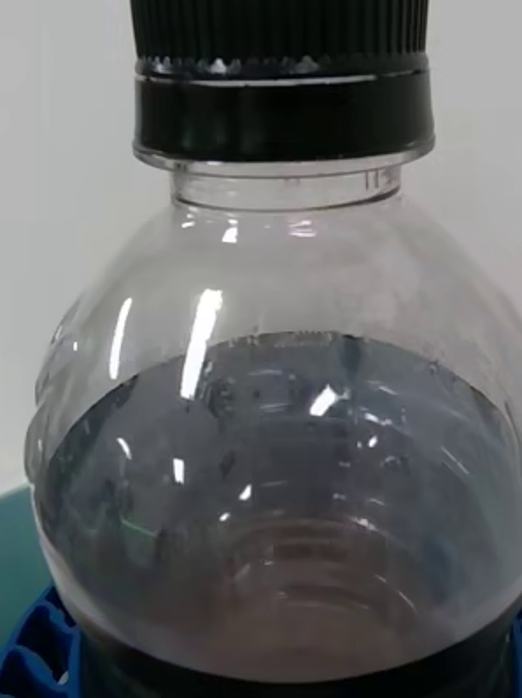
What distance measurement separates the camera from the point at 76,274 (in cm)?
43.7

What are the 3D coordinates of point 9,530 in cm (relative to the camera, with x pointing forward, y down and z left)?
(42.9, 11.1, 15.3)

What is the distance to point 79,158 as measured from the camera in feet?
1.256

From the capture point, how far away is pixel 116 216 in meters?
0.383

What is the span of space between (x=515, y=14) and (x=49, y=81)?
0.852 feet

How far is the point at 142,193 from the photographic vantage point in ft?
1.182

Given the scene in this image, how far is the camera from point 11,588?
42.9cm

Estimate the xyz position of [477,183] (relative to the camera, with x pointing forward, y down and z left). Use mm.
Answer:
(233, -57, -75)

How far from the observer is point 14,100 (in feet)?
1.331

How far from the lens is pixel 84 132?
14.60 inches

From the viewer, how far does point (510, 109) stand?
21.5cm

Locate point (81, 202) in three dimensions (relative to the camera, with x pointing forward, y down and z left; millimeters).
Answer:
(399, -84, 103)

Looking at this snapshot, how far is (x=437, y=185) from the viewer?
9.67 inches
